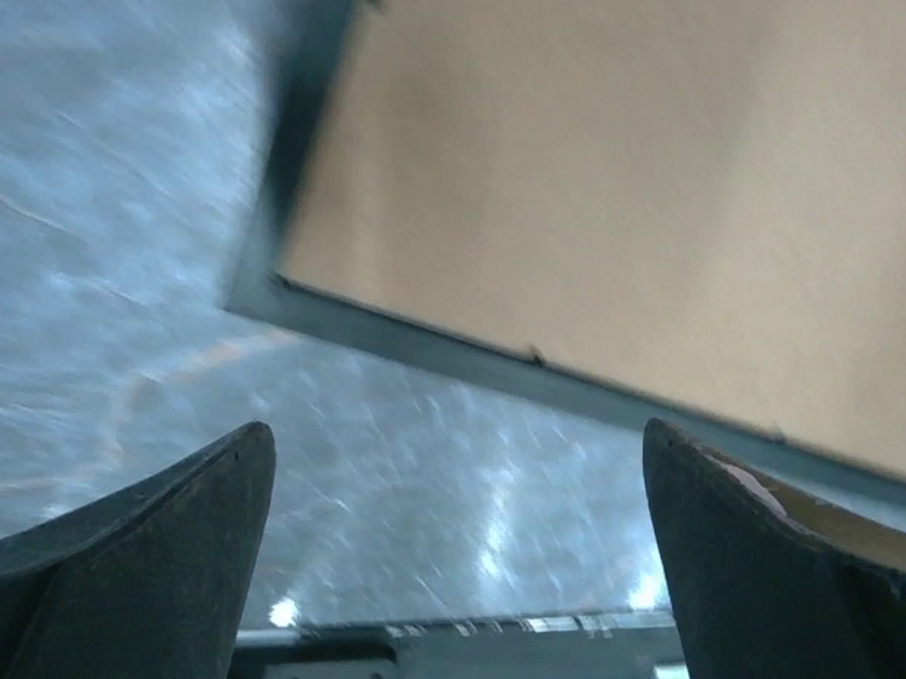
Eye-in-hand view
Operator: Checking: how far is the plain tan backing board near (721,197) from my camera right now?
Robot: About 22.9 centimetres.
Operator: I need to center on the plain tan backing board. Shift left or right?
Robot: Should be right.
